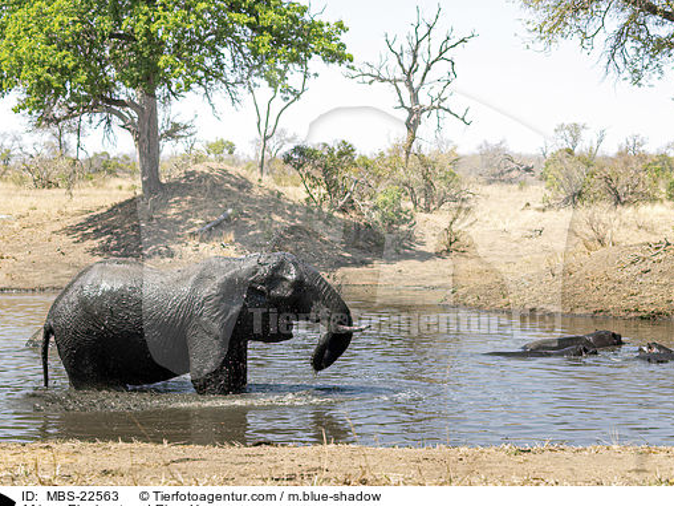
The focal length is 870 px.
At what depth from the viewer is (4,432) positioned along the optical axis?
8.17 m

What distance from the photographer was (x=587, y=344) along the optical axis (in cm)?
1346

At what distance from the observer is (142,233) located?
29.6 meters

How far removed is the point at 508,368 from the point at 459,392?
1898 mm

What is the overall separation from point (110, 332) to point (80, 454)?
301cm

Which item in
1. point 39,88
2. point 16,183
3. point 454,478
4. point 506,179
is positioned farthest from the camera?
point 506,179

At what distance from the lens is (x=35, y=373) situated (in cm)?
1125

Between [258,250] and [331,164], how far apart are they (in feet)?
17.5

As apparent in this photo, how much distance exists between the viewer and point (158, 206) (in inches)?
1230

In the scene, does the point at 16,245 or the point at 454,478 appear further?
the point at 16,245

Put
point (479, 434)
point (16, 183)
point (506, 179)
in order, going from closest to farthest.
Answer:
point (479, 434) < point (16, 183) < point (506, 179)

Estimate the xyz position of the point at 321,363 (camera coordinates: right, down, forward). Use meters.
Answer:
(-0.17, 1.21, 9.62)

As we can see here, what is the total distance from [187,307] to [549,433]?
13.2 feet

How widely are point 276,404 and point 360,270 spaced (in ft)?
58.8

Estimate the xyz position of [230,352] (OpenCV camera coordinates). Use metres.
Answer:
(-1.14, 1.07, 9.39)

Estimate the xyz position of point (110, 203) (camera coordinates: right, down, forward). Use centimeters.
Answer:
(-875, -190, 3389)

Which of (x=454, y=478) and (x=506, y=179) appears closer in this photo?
(x=454, y=478)

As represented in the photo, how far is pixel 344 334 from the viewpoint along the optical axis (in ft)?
30.8

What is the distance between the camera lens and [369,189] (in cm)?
3256

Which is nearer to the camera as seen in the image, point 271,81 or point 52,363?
point 52,363

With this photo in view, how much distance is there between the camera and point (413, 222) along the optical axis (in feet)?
103

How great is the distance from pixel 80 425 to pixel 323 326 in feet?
8.93

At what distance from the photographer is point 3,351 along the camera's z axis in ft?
43.0
